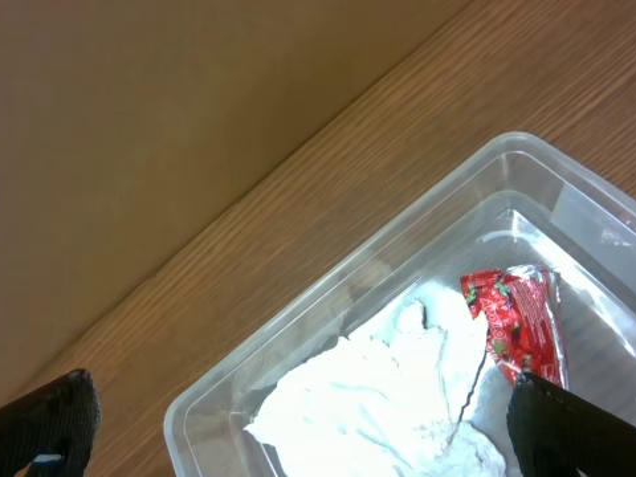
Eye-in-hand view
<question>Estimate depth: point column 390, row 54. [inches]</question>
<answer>17.0 inches</answer>
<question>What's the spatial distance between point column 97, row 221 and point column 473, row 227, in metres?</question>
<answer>0.335 metres</answer>
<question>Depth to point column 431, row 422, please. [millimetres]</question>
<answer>302 millimetres</answer>
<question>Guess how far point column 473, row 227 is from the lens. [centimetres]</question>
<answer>35.8 centimetres</answer>
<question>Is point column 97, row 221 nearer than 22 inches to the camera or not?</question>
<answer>yes</answer>
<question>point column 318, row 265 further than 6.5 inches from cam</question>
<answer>yes</answer>
